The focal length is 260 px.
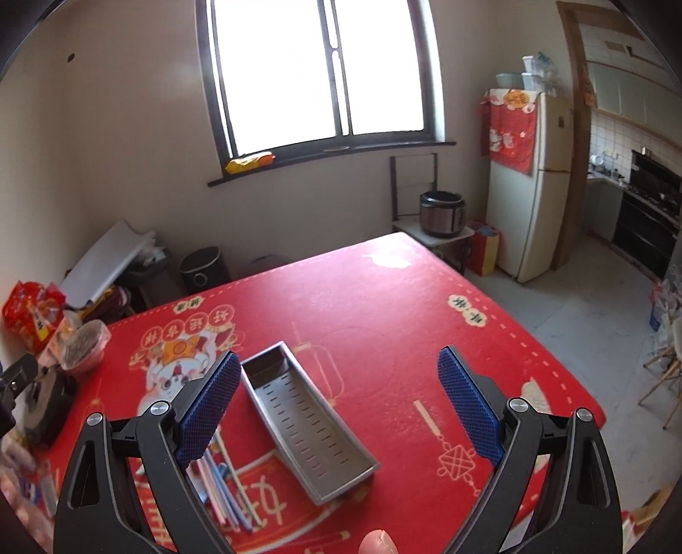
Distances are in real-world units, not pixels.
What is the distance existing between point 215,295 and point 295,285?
9.18 inches

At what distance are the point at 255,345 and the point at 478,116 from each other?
2026mm

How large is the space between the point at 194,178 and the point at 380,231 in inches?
46.05

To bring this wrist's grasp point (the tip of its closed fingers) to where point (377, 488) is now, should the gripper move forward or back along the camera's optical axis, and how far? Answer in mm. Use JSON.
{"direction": "forward", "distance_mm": 144}

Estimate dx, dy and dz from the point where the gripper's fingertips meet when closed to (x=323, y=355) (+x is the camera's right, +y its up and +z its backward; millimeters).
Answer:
(-26, -99, -355)

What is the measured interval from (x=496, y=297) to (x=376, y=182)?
1112 millimetres

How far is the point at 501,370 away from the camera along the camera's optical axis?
38.7 cm

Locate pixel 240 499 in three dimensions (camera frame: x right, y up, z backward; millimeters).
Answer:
(-138, -311, -265)

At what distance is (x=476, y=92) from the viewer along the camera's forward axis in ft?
4.34

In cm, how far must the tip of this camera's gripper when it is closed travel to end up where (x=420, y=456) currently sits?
29.6

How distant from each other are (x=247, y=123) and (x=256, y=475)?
1493 millimetres

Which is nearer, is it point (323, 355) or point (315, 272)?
point (323, 355)

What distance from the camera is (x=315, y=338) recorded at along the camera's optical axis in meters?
0.52

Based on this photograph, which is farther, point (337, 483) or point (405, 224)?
point (405, 224)

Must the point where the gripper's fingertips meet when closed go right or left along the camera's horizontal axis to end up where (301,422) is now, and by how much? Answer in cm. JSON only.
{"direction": "left", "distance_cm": 5.5}

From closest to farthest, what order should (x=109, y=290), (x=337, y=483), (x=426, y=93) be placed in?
(x=337, y=483) < (x=109, y=290) < (x=426, y=93)

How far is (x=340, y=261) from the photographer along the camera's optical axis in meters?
0.75

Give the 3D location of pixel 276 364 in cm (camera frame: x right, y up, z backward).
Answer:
(-11.3, -15.3, -47.5)

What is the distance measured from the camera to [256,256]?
146.2cm

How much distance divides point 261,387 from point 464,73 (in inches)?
82.39

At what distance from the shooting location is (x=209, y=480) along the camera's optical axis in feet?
0.91

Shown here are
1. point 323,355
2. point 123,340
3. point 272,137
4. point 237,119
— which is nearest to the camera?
point 323,355

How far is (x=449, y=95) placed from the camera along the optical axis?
1311 mm

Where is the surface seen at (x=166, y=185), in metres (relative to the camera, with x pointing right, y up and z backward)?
(-0.873, 0.501, -1.079)

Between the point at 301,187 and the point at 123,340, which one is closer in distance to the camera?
the point at 123,340

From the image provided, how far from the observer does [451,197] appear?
1377 millimetres

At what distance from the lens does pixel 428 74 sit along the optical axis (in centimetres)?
130.0
